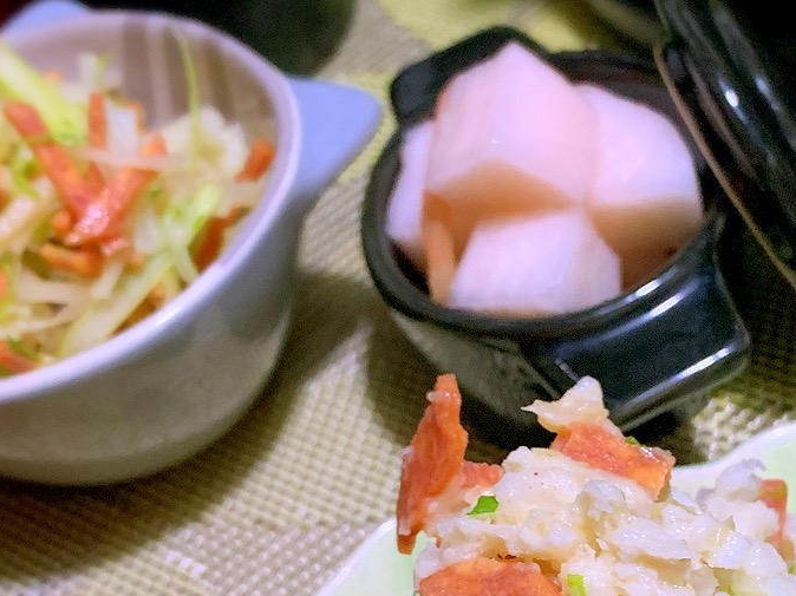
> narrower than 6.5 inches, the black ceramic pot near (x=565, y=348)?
yes
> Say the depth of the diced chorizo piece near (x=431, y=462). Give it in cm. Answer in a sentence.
In camera coordinates, the diced chorizo piece near (x=431, y=462) has a depth of 32.2 centimeters.
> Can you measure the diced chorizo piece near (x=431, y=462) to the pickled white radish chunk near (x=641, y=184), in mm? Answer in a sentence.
The diced chorizo piece near (x=431, y=462) and the pickled white radish chunk near (x=641, y=184) sit about 83 millimeters from each other.
